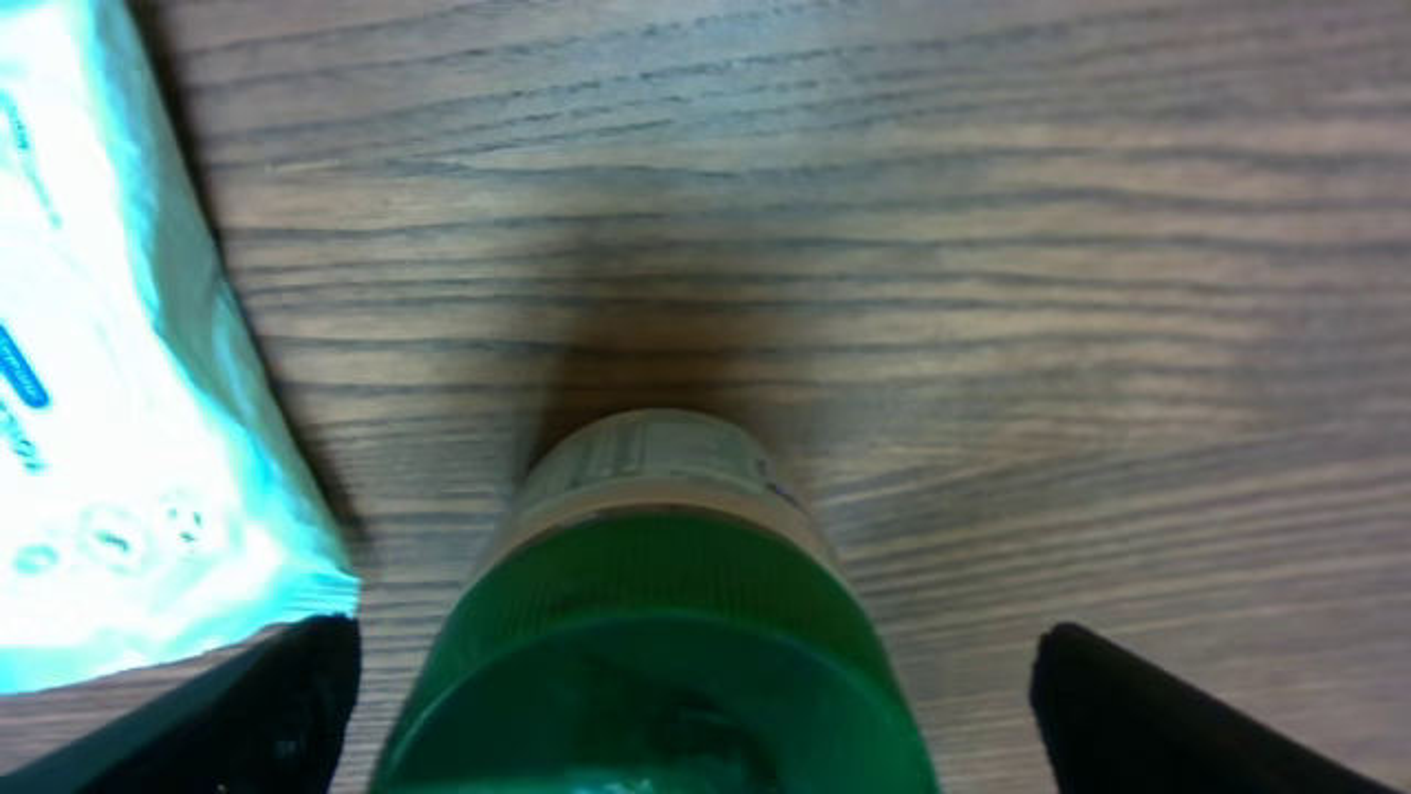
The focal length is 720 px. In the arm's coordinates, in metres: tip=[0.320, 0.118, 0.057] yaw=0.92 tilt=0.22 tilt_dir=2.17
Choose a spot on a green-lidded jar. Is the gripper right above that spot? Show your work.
Green-lidded jar: at (658, 660)
Spot straight below the gripper: (679, 488)
Error right in the picture ≈ -0.006 m
Error up in the picture ≈ 0.014 m (measured in the arm's xy plane; from this camera angle, the point appears below the landing spot)
Picture right, in the arm's axes = (cos(yaw), sin(yaw)) = (cos(0.92), sin(0.92)) = (0.606, 0.796)
Picture up, in the arm's axes = (-sin(yaw), cos(yaw)) = (-0.796, 0.606)
Move = error right × picture right + error up × picture up = -0.006 × (0.606, 0.796) + 0.014 × (-0.796, 0.606) = (-0.015, 0.004) m
New position = tip + move = (0.320, 0.118) + (-0.015, 0.004) = (0.305, 0.122) m
Length of the move = √((-0.015)² + 0.004²) = 0.016 m
Lined up (within 0.02 m)? 0.016 < 0.02, so yes
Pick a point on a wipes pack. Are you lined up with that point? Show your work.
Wipes pack: at (168, 539)
Spot straight below the gripper: (679, 488)
Error right in the picture ≈ -0.098 m
Error up in the picture ≈ -0.003 m
Picture right, in the arm's axes = (cos(yaw), sin(yaw)) = (cos(0.92), sin(0.92)) = (0.606, 0.796)
Picture up, in the arm's axes = (-sin(yaw), cos(yaw)) = (-0.796, 0.606)
Move = error right × picture right + error up × picture up = -0.098 × (0.606, 0.796) + (-0.003) × (-0.796, 0.606) = (-0.057, -0.080) m
New position = tip + move = (0.320, 0.118) + (-0.057, -0.080) = (0.263, 0.038) m
Length of the move = √((-0.057)² + (-0.080)²) = 0.098 m
Lined up (within 0.02 m)? 0.098 ≥ 0.02, so no
